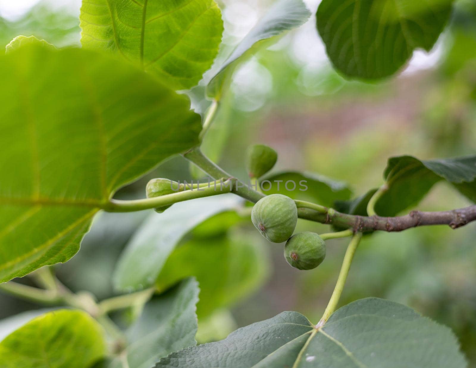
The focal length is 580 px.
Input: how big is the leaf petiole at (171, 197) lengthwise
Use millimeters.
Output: 60 mm
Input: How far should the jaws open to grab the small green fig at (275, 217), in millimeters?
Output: 22 mm
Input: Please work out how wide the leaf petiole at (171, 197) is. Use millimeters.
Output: 4 mm
